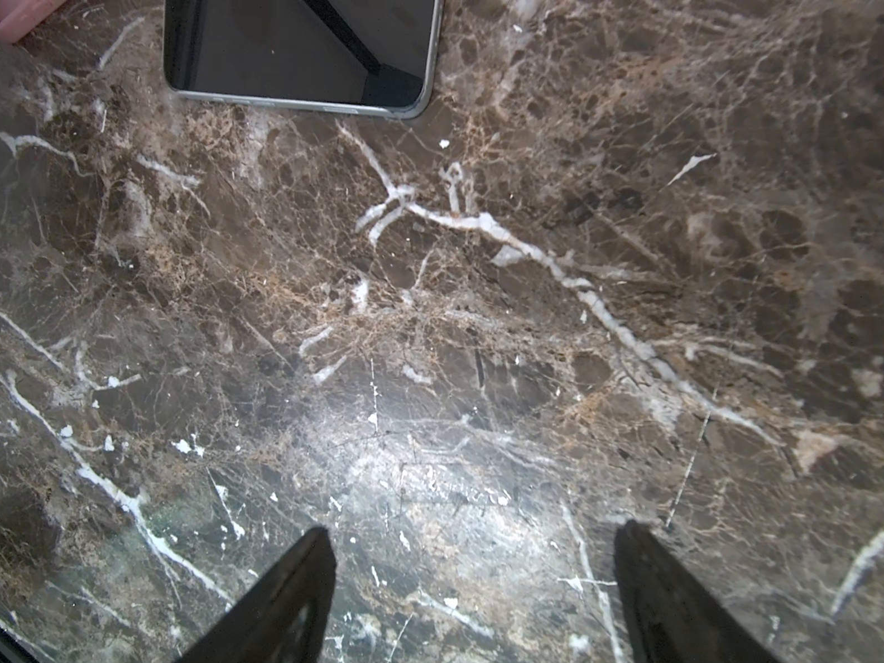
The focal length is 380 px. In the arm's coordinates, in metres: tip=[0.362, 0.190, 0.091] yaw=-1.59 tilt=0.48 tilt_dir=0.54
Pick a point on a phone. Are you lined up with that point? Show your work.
Phone: pixel (344, 57)
Going straight down, the gripper lands at: (519, 439)
Offset right in the image ≈ -0.078 m
Offset up in the image ≈ 0.163 m
Image right, in the arm's axes = (cos(yaw), sin(yaw)) = (cos(-1.59), sin(-1.59)) = (-0.019, -1.000)
Image up, in the arm's axes = (-sin(yaw), cos(yaw)) = (1.000, -0.019)
Move = offset right × image right + offset up × image up = -0.078 × (-0.019, -1.000) + 0.163 × (1.000, -0.019) = (0.164, 0.075) m
Goal = tip + move = (0.362, 0.190) + (0.164, 0.075) = (0.526, 0.265) m
Distance to move = √(0.164² + 0.075²) = 0.180 m
Lined up (within 0.02 m)? 0.180 ≥ 0.02, so no
